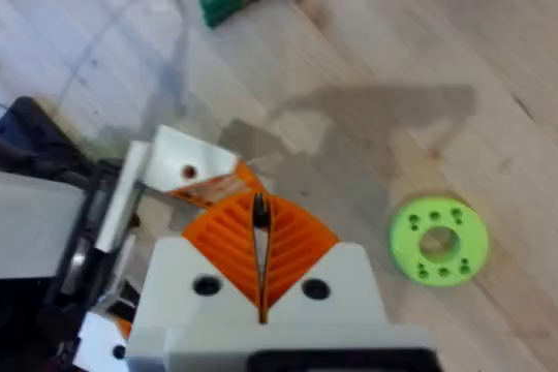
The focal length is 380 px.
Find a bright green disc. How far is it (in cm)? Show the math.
Pixel: (439, 269)
Endpoints: (439, 197), (439, 285)
Span in the image = 285 - 197 = 88 px
True span ≈ 8.9 cm
Distance = focal length * true span / span in the image = 380 * 8.9 / 88 = 38.4 cm
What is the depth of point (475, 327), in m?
0.394
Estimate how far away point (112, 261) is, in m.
0.260
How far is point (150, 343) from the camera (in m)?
0.094
